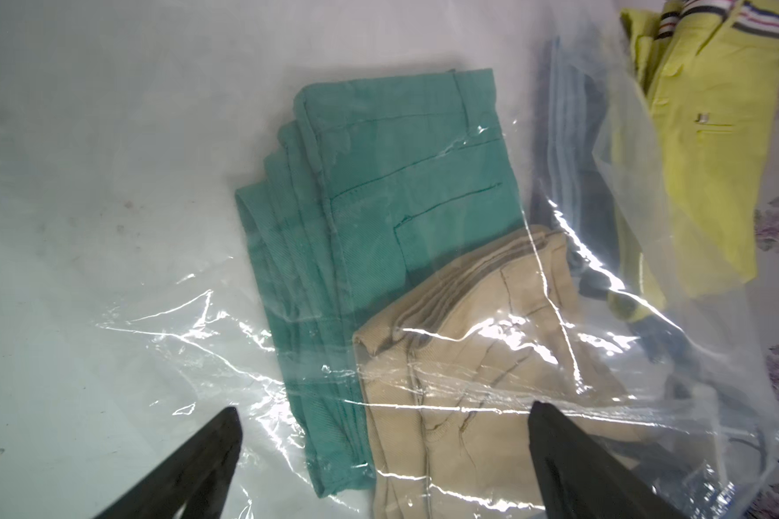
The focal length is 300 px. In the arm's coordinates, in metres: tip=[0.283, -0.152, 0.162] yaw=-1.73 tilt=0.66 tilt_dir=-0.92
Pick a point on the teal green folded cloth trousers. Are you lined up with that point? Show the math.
Teal green folded cloth trousers: pixel (384, 198)
Spot straight below the gripper: (299, 321)
Offset right in the image ≈ 0.055 m
Offset up in the image ≈ 0.087 m
Image right, in the arm's axes = (cos(yaw), sin(yaw)) = (cos(-1.73), sin(-1.73)) = (-0.159, -0.987)
Image up, in the arm's axes = (-sin(yaw), cos(yaw)) = (0.987, -0.159)
Move = offset right · image right + offset up · image up = 0.055 · (-0.159, -0.987) + 0.087 · (0.987, -0.159) = (0.077, -0.068) m
Goal = tip + move = (0.283, -0.152) + (0.077, -0.068) = (0.360, -0.220) m
Length of the move = √(0.077² + (-0.068)²) = 0.103 m
Lined up (within 0.02 m)? 0.103 ≥ 0.02, so no
